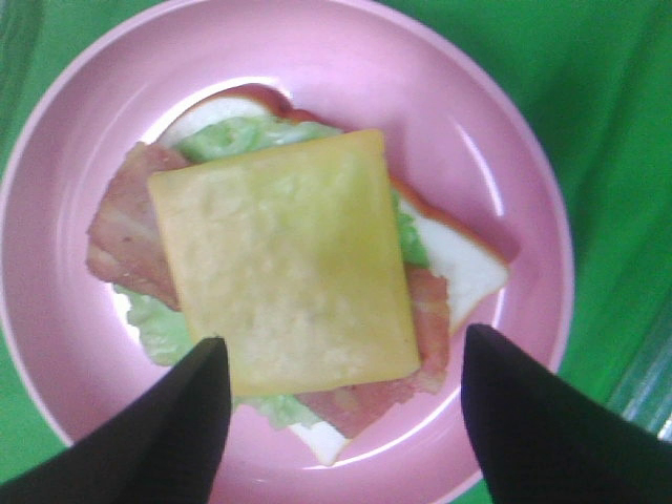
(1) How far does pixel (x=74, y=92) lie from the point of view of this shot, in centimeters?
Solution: Its depth is about 18.5 cm.
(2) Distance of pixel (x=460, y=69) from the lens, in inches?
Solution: Somewhere near 6.6 in.
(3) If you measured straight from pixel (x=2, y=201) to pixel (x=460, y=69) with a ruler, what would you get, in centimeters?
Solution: approx 16.6 cm
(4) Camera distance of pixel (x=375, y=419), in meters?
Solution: The depth is 0.192 m.
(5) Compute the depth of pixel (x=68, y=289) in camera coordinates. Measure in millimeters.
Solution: I'd say 214 mm.
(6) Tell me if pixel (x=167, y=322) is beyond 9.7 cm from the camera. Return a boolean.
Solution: true
